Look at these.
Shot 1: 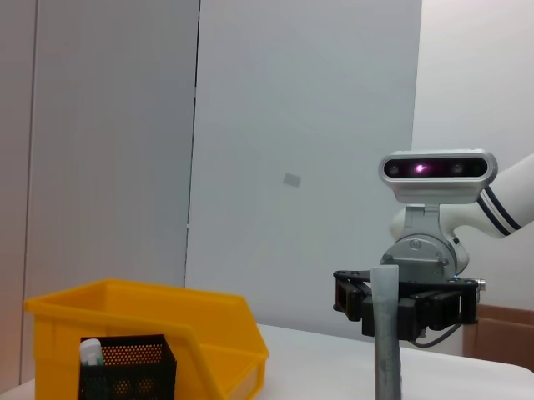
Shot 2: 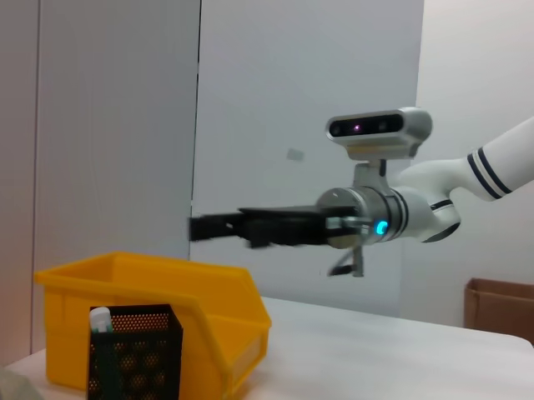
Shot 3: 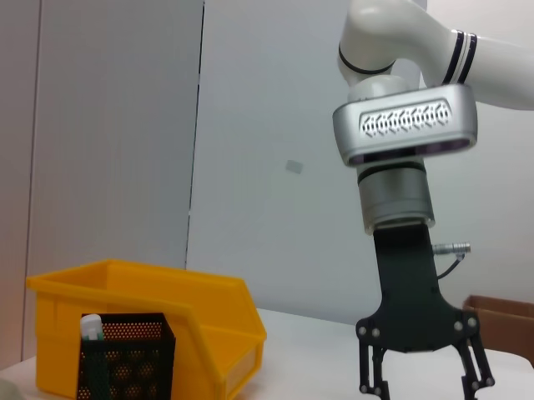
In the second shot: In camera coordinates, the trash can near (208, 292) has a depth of sixty-one centimetres.
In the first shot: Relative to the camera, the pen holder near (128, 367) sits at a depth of thirty-nine centimetres.
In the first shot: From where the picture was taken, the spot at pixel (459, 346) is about two hundred sixty-four centimetres away.
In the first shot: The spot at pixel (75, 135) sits sixty-six centimetres from the camera.
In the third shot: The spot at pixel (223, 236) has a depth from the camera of ninety-seven centimetres.
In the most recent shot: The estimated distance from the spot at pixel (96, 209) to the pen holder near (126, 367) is thirty-seven centimetres.
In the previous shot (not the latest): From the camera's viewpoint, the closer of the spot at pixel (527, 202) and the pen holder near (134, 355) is the pen holder near (134, 355).
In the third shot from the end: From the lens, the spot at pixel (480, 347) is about two hundred forty-three centimetres away.
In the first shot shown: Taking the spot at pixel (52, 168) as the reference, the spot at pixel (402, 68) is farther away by twenty-four centimetres.
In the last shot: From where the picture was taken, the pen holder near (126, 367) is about forty centimetres away.
